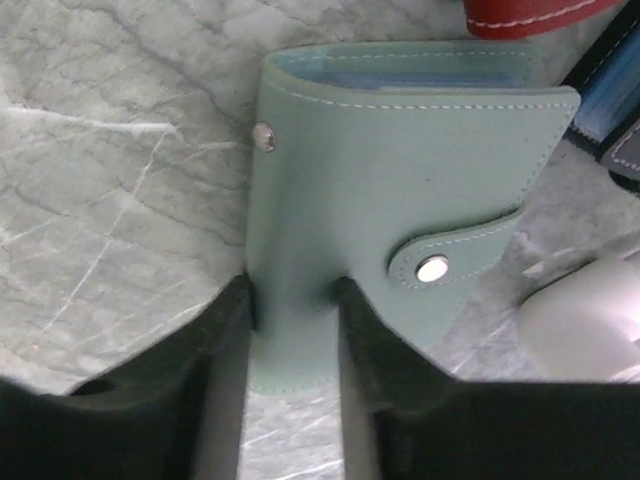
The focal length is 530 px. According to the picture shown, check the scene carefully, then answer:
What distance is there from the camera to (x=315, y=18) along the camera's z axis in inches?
4.30

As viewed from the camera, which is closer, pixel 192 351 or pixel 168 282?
pixel 192 351

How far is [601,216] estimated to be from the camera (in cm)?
20.1

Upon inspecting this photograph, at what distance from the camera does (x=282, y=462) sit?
0.808 ft

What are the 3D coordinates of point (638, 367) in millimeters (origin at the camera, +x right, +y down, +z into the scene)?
(110, 44, 183)

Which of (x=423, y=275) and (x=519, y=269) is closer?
(x=423, y=275)

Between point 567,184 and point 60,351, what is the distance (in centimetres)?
16.8

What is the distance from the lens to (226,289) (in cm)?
12.7

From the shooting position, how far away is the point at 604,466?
0.100ft

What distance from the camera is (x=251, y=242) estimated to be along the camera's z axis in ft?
0.428

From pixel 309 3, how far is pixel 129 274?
0.267 ft

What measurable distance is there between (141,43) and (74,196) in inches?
1.53

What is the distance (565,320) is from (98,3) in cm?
19.0

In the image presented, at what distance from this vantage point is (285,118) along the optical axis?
103 mm

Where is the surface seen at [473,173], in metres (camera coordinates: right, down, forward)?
(0.036, -0.016, 0.125)

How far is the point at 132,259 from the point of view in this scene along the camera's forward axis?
13.5cm

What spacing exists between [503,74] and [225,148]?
70mm

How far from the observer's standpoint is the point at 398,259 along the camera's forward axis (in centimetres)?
13.6

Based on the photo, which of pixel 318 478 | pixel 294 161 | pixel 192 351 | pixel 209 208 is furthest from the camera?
pixel 318 478

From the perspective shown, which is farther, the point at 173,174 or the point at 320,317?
the point at 320,317

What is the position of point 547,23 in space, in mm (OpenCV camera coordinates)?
(45, -43, 103)

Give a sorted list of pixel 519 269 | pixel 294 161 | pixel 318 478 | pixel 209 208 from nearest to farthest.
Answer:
pixel 294 161 < pixel 209 208 < pixel 519 269 < pixel 318 478

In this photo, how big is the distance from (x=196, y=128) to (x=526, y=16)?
0.073 m
